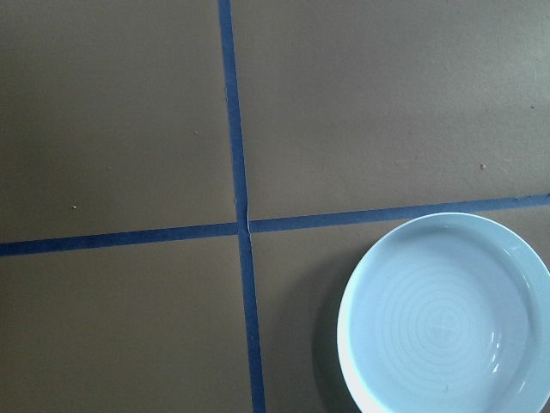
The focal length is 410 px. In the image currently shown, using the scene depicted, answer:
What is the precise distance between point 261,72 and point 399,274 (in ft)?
0.648

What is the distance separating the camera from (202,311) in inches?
12.40

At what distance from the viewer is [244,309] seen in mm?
318

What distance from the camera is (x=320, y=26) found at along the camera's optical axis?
0.339 metres

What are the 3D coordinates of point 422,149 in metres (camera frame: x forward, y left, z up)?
(0.341, -0.124, 0.055)

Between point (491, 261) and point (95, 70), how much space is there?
0.350 m

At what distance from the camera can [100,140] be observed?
1.034 ft

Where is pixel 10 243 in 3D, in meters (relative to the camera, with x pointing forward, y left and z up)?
(0.304, 0.199, -0.022)

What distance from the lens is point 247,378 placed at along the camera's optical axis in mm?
315

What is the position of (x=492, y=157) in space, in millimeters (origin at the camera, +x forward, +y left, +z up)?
(346, -186, 49)

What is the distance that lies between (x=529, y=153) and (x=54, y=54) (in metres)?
0.401

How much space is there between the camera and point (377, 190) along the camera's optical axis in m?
0.335

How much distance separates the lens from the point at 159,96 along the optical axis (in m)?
0.322

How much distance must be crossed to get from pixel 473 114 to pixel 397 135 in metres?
0.070

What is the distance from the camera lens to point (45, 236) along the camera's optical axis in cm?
30.6

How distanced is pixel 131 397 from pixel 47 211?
0.155 meters

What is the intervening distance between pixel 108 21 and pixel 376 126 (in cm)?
23.2

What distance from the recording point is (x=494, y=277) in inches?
12.90
